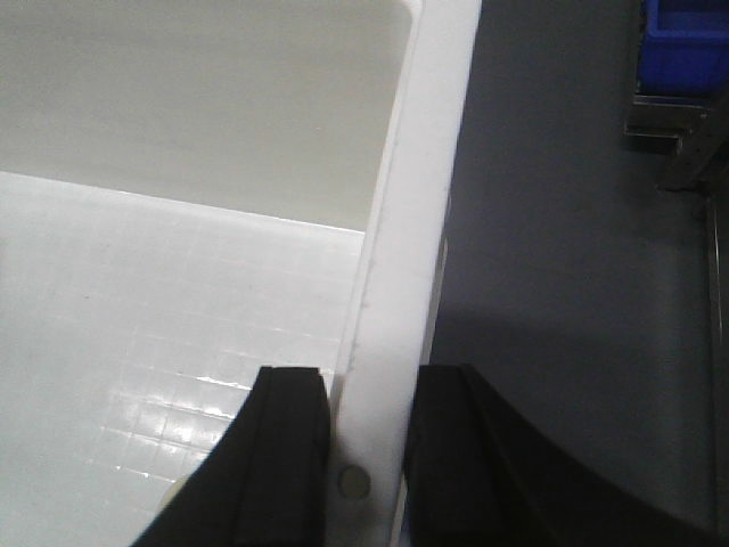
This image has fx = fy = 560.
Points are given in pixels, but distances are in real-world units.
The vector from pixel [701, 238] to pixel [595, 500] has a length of 144.0cm.
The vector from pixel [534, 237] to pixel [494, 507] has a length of 131.3cm.
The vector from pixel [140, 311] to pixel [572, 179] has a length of 124.0cm.
